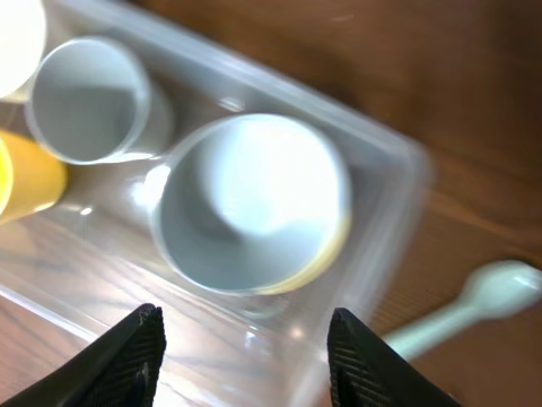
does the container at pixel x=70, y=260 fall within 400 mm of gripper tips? yep
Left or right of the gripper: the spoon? For the spoon, it's right.
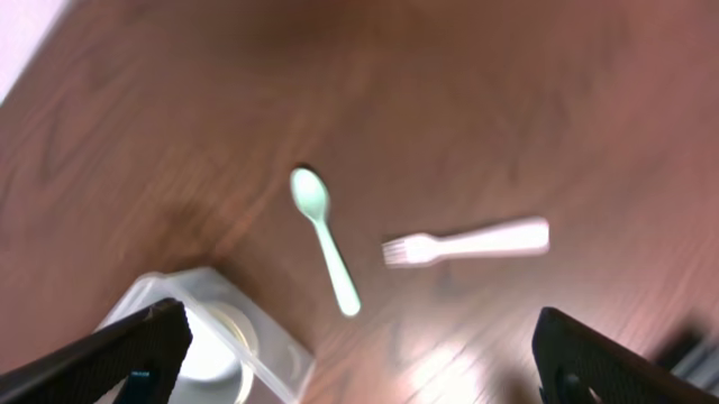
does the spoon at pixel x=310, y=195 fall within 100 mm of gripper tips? nope
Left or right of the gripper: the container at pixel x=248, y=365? For the container, it's left.
